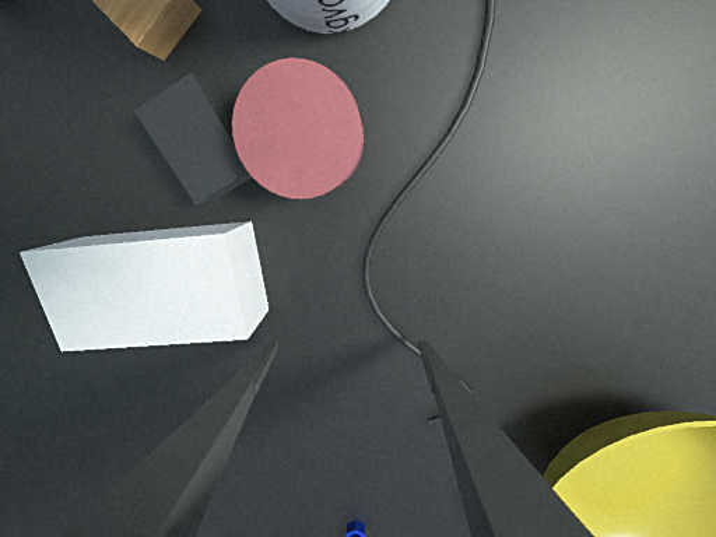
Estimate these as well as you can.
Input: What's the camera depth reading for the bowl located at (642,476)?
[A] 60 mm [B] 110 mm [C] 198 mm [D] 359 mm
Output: C
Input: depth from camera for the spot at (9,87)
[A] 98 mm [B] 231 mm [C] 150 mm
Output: C
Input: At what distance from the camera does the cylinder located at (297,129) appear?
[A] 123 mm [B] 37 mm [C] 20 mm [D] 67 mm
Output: A
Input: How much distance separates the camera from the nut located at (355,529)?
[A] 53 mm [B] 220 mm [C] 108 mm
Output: B
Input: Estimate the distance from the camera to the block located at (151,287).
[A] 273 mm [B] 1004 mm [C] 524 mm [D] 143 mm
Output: D
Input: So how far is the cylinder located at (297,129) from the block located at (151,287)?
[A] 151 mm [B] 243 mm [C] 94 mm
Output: C
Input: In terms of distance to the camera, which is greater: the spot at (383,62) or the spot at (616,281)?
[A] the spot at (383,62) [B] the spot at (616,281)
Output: B
